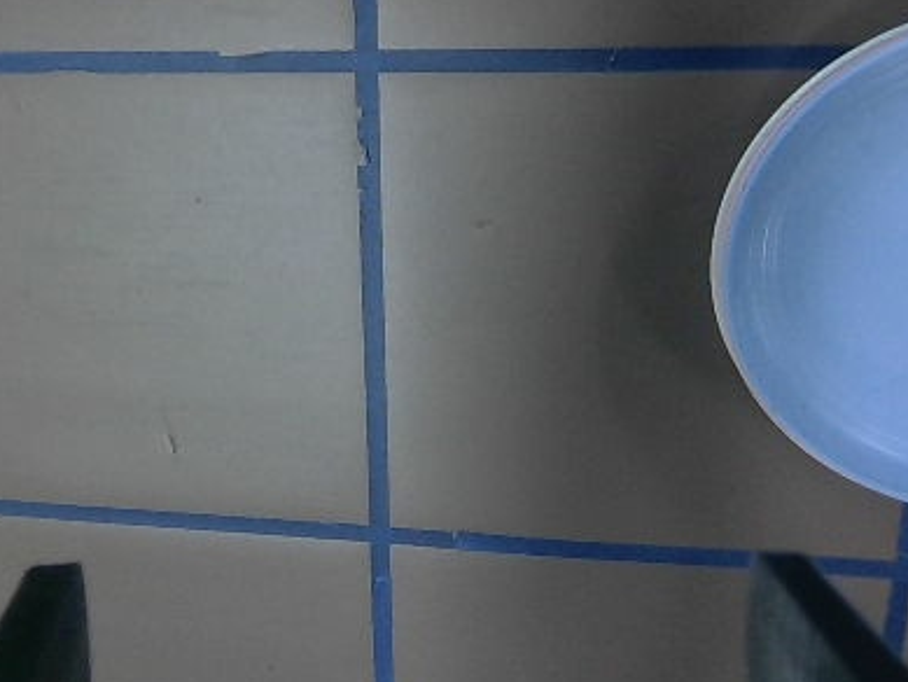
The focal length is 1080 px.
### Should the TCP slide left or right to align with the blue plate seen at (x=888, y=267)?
I'd say right.

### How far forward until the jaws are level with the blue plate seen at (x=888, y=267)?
282 mm.

